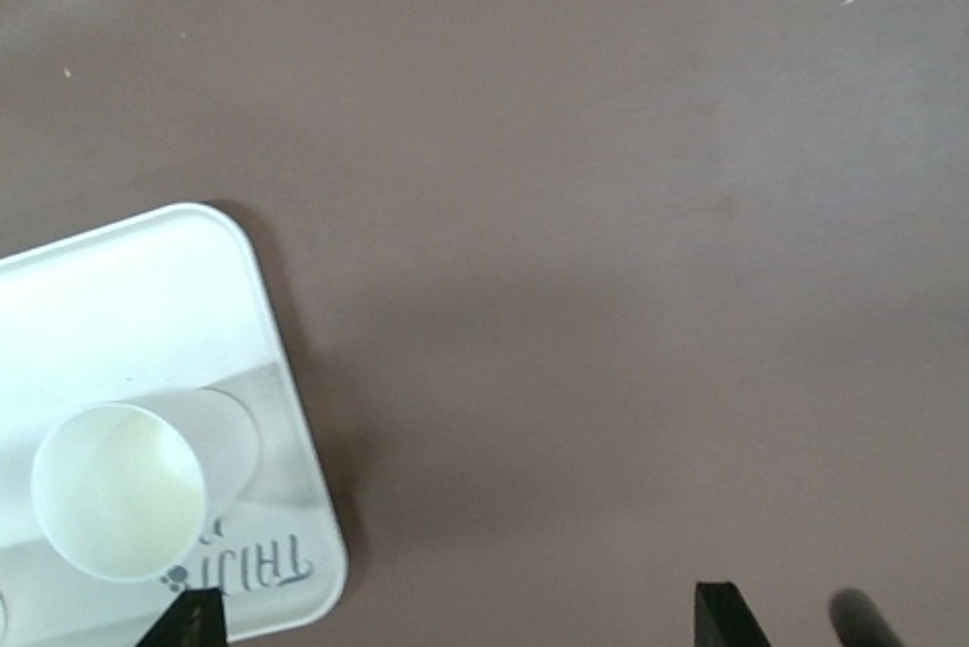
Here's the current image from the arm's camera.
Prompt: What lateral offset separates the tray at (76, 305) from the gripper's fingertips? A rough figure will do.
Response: 21 centimeters left

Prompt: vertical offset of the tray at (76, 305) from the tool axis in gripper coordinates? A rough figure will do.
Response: 3 centimeters up

